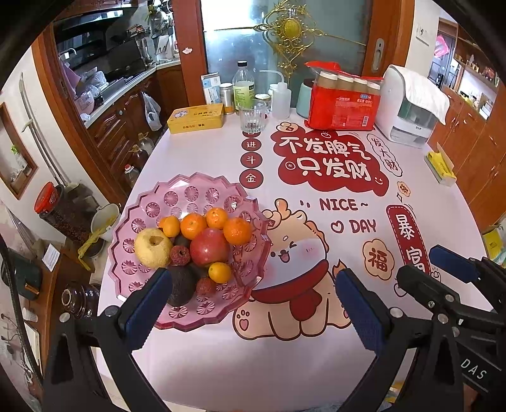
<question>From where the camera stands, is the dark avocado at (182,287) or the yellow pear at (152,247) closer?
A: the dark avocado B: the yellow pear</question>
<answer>A</answer>
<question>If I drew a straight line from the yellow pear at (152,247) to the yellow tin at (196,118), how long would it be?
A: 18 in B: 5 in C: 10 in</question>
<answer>A</answer>
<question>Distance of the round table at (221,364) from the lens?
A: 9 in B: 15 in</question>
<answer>A</answer>
